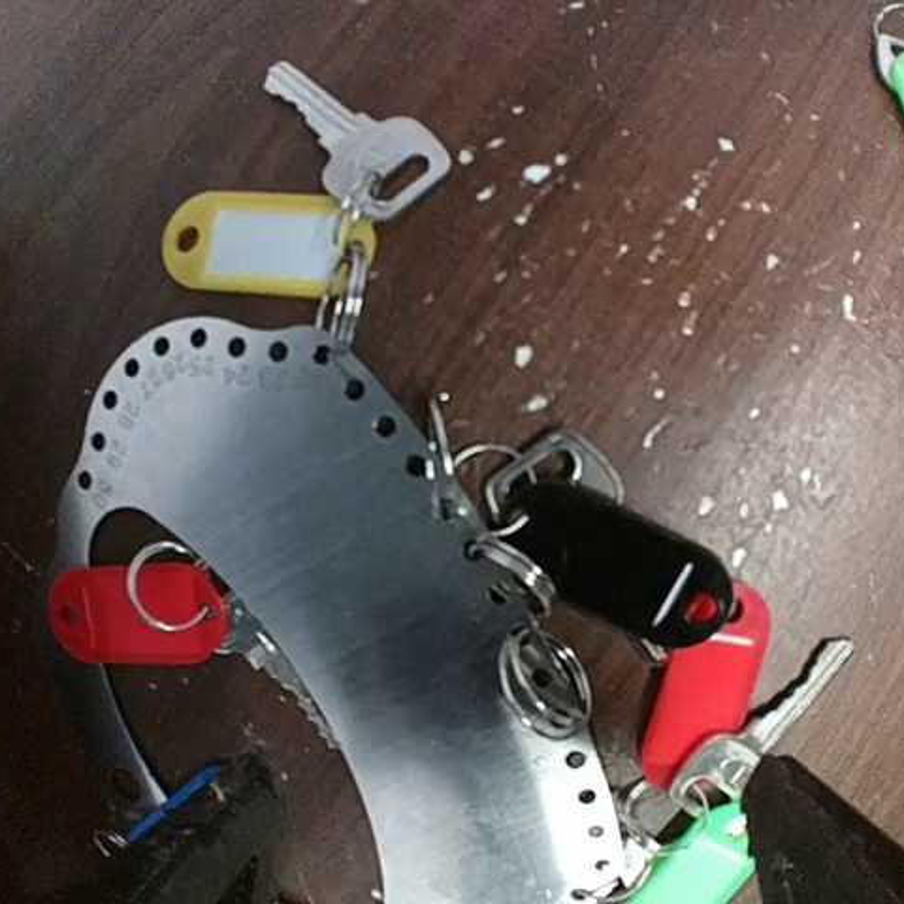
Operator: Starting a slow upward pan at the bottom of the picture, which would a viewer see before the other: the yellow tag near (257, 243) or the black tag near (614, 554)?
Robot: The black tag.
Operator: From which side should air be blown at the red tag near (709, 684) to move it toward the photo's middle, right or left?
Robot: Right.
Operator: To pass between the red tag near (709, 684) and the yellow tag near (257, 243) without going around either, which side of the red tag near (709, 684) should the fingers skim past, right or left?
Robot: Left.
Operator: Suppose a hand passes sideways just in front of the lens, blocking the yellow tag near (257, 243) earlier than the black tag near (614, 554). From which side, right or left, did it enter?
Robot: Left.
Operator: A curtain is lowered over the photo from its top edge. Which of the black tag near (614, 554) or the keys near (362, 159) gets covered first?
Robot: The keys.
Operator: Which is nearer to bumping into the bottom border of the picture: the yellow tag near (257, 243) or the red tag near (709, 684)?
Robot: The red tag.
